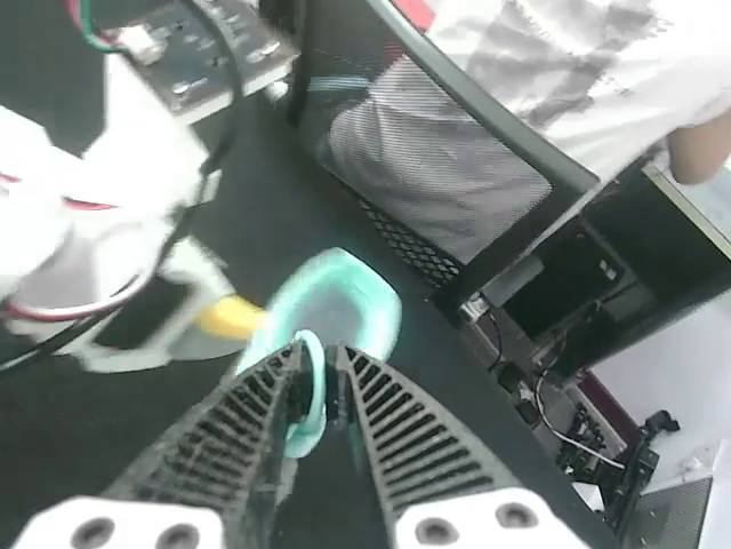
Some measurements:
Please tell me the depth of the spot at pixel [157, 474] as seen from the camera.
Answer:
3.4 inches
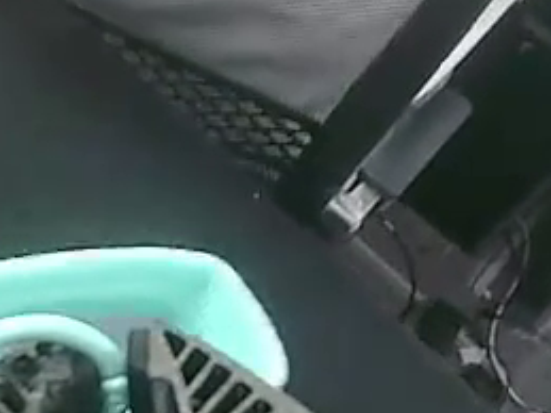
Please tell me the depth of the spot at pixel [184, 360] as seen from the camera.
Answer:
4.8 inches
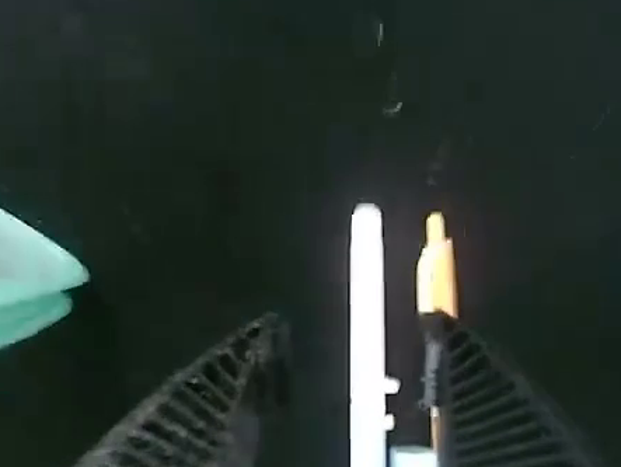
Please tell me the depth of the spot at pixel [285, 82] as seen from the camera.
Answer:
10.9 inches
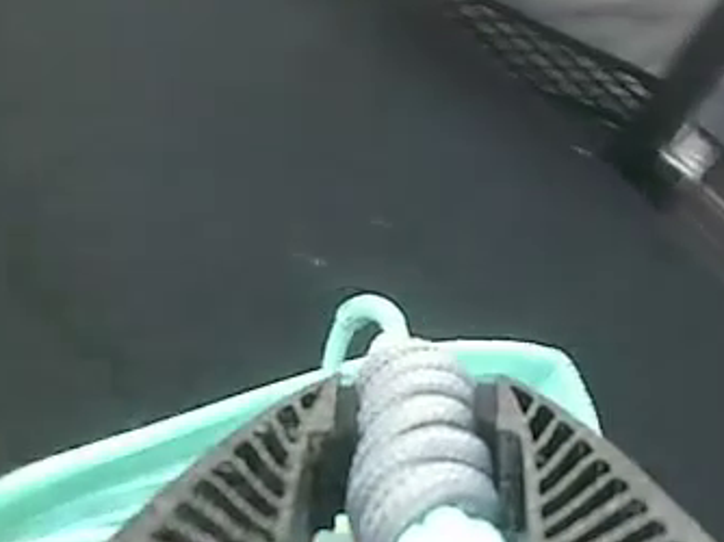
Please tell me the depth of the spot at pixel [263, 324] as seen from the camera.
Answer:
17.2 inches
